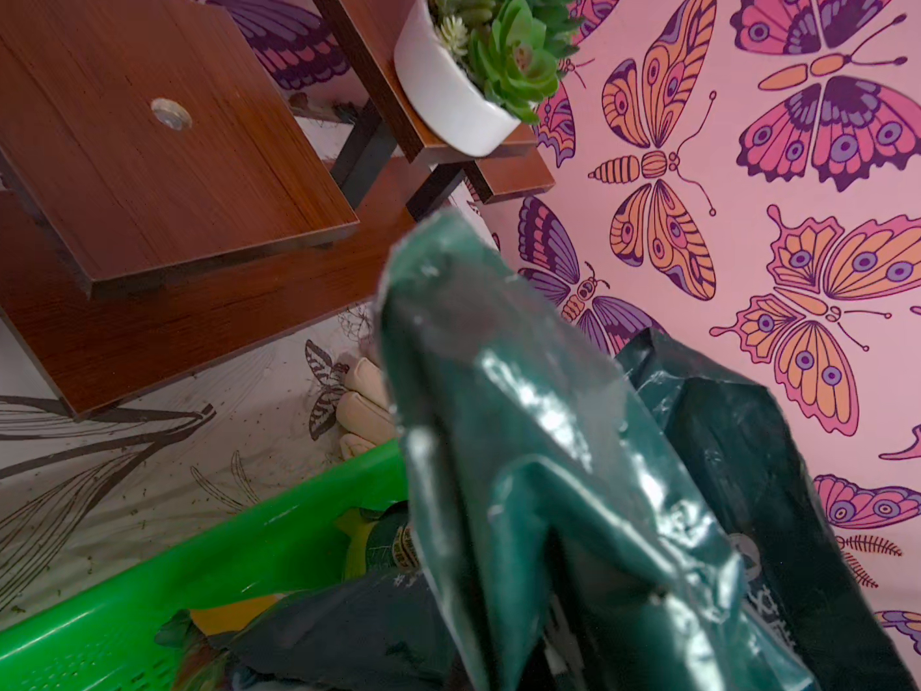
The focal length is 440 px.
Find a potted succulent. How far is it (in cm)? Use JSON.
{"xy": [477, 55], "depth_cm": 21.5}
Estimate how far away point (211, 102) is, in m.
0.24
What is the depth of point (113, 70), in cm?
21.1
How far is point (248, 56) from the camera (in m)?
0.27
